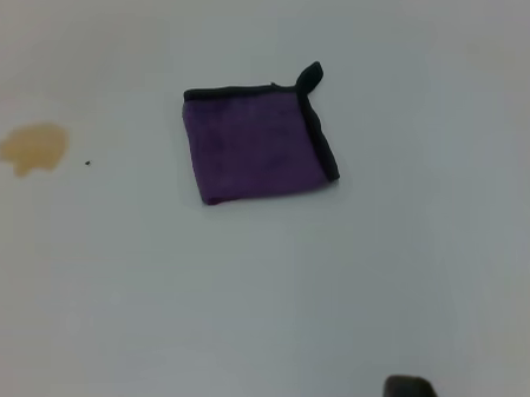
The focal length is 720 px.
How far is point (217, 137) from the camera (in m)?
0.595
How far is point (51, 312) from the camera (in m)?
0.516
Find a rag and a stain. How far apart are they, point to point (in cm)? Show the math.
Rag: at (255, 147), depth ≈ 59.0 cm
Stain: at (33, 147), depth ≈ 59.4 cm
Gap in the image plane ≈ 18.3 cm
Depth gap = 59.4 - 59.0 = 0.4 cm
Straight-line distance = √(gap in the image plane² + depth gap²) = √(18.3² + 0.4²) = 18.3 cm
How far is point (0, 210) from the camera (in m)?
0.562
